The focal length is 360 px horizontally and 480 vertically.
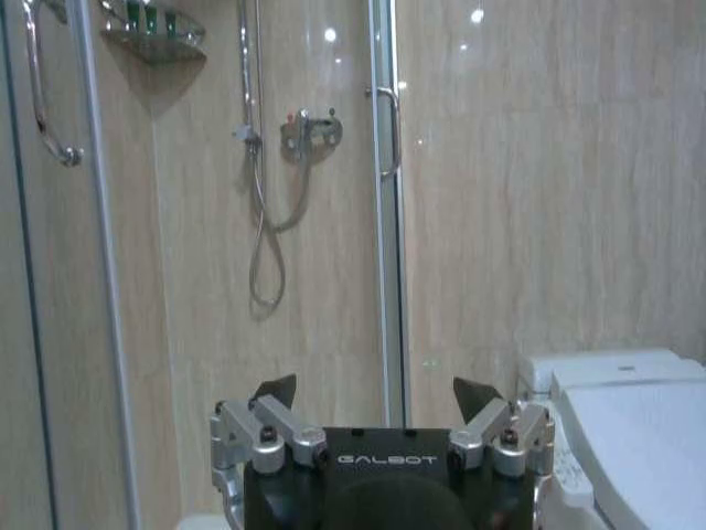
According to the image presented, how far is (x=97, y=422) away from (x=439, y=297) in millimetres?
1071

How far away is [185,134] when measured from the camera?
1271 millimetres

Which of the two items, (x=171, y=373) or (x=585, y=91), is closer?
(x=585, y=91)

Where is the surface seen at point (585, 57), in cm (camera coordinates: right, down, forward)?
(74.7, -52.0, 118.7)

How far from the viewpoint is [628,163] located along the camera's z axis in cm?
119.7

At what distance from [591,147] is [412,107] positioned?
0.609m

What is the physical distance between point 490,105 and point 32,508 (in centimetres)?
147.1

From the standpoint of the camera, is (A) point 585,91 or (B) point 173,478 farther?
(B) point 173,478

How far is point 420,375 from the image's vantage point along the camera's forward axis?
4.157 feet

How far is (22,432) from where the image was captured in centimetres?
75.0

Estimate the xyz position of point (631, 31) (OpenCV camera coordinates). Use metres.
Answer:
(0.889, -0.578, 1.175)

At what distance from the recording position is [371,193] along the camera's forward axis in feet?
3.998

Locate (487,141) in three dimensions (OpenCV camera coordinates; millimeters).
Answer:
(432, -320, 1219)

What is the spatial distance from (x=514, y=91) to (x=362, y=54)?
20.42 inches

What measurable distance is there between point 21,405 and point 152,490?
0.565 metres

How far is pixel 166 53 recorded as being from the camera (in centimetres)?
122.3

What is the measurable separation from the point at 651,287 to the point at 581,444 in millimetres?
637

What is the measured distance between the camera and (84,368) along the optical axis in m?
0.953

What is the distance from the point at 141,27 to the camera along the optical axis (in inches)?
44.47

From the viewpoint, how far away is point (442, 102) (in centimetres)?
121.9

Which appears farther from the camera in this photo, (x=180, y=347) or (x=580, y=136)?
(x=180, y=347)
